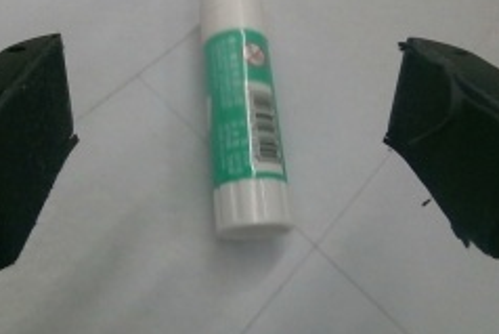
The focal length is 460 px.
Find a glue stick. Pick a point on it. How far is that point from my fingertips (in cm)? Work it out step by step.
Where the fingertips would meet: at (221, 87), depth: about 10.8 cm
Glue stick: at (244, 108), depth: about 15.2 cm
Ahead = object depth - fingertip depth = 15.2 - 10.8 = 4.4 cm
Right of the fingertips: about 1.0 cm
Down from the fingertips: about 0.5 cm
Distance = sqrt(ahead^2 + right^2 + down^2) = sqrt(4.4^2 + 1.0^2 + 0.5^2) = 4.5 cm
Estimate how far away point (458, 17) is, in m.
0.216
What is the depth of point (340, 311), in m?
0.150
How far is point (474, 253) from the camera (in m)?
0.164
